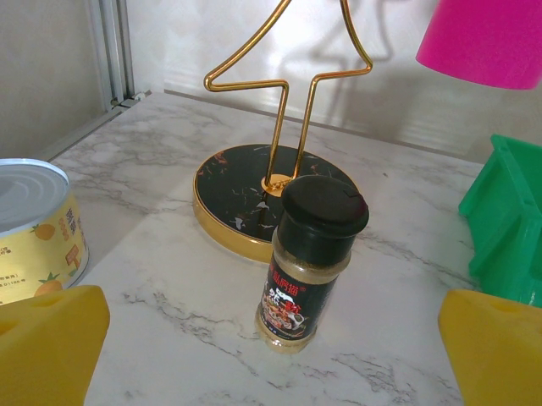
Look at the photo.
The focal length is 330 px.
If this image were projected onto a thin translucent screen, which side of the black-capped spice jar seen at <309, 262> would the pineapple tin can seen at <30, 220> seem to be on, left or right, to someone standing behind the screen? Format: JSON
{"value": "right"}
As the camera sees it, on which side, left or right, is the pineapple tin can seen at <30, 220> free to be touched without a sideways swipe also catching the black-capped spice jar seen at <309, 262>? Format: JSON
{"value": "left"}
